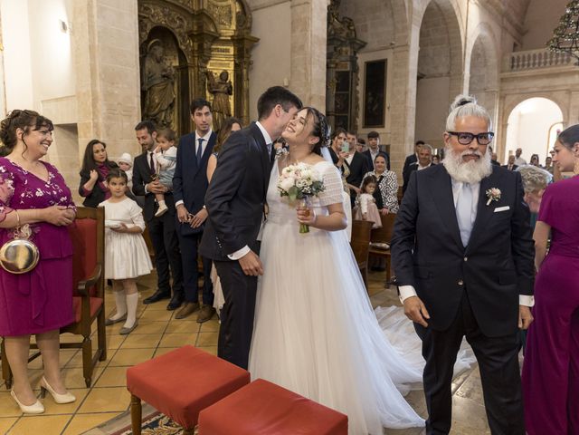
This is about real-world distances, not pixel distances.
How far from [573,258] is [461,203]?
2.47 feet

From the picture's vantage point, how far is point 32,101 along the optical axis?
7.61m

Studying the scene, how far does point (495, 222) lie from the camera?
1941 millimetres

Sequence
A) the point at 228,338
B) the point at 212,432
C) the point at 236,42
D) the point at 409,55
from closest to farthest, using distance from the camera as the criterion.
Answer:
the point at 212,432 → the point at 228,338 → the point at 236,42 → the point at 409,55

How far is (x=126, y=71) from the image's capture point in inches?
227

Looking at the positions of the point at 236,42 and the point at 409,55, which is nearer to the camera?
the point at 236,42

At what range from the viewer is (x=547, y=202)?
91.1 inches

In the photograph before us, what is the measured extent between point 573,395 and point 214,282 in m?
2.67

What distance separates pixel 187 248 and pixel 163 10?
19.9 ft

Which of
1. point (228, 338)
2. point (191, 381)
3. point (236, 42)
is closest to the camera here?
point (191, 381)

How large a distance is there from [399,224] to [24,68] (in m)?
7.91

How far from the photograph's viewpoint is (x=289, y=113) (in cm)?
260

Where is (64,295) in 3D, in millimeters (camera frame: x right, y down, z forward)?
(-1434, 499, 2814)

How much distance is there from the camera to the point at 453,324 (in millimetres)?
2045

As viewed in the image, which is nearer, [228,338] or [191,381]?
[191,381]

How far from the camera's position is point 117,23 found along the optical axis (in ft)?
18.5

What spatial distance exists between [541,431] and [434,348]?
0.89 metres

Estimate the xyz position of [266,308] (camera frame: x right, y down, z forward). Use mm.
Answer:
(-137, 539, 2617)

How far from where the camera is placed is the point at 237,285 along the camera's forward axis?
2.50 metres

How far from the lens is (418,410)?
280cm

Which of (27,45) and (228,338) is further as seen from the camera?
(27,45)

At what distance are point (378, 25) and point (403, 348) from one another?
35.7 feet

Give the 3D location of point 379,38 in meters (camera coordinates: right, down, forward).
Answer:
(2.50, -4.97, 12.27)
